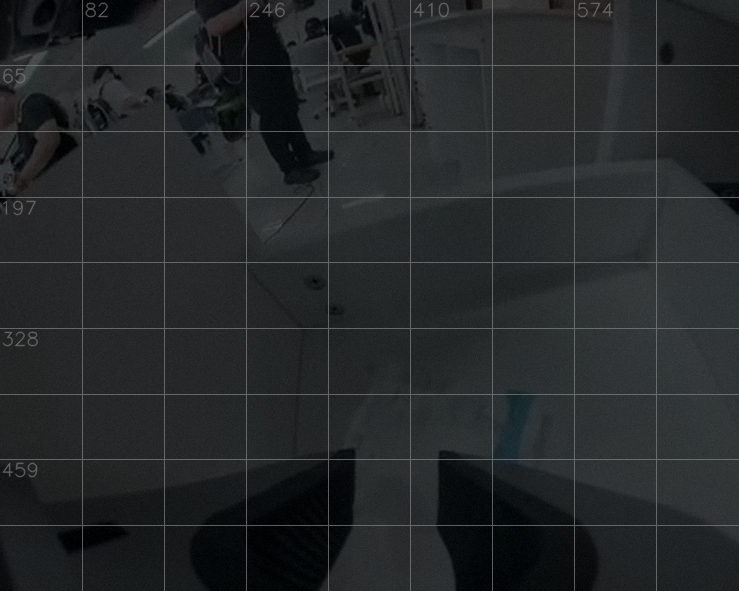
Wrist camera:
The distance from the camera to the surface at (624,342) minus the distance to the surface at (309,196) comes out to -161.9 cm.
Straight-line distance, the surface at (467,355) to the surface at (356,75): 310.8 cm.
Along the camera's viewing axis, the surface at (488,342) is 17.3 cm out.
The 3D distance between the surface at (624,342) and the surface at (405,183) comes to 155.9 cm.
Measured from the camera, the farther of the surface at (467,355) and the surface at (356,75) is the surface at (356,75).
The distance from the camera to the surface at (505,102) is 56.9 cm.
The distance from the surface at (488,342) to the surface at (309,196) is 179.1 cm.
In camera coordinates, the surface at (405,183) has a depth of 153.8 cm.
